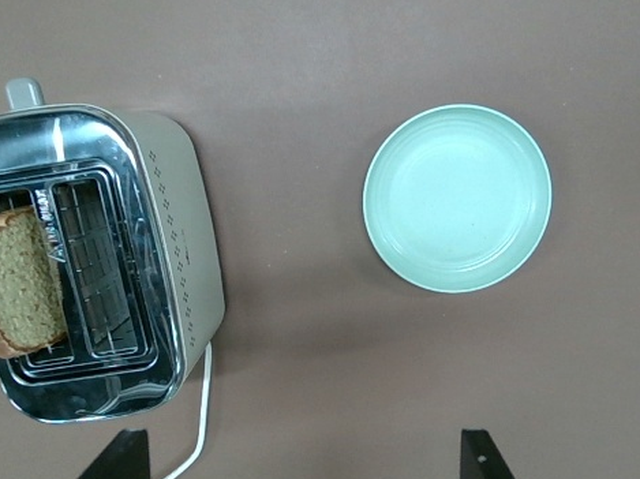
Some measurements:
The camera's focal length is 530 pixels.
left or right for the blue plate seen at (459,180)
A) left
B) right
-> B
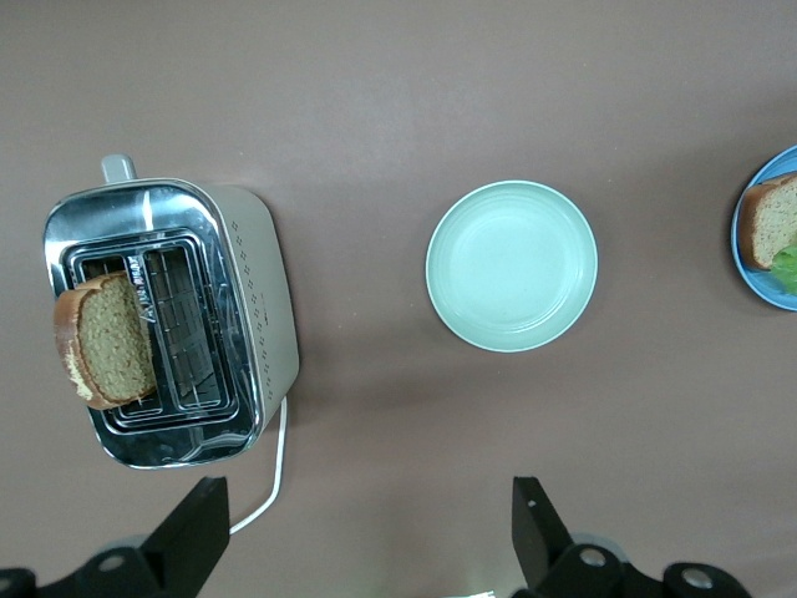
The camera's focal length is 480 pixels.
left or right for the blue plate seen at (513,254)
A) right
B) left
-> A
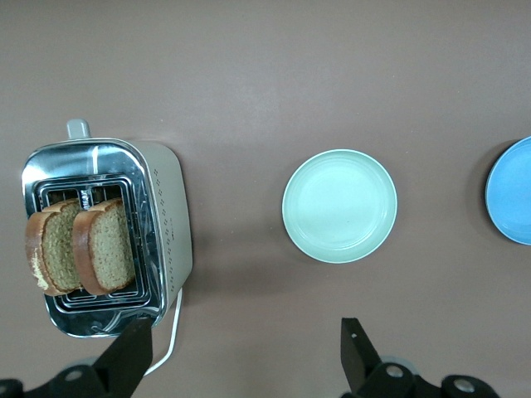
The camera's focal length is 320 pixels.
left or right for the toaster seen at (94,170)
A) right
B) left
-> B
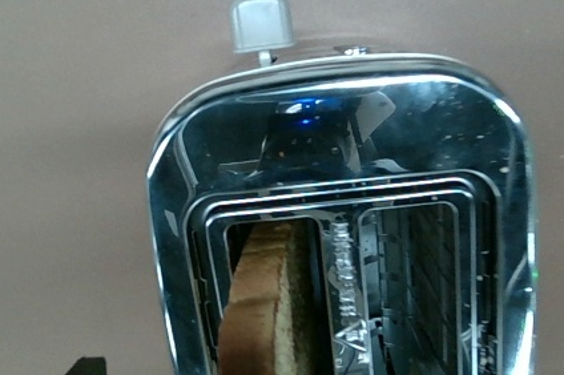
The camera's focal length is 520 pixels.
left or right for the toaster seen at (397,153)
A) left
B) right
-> B
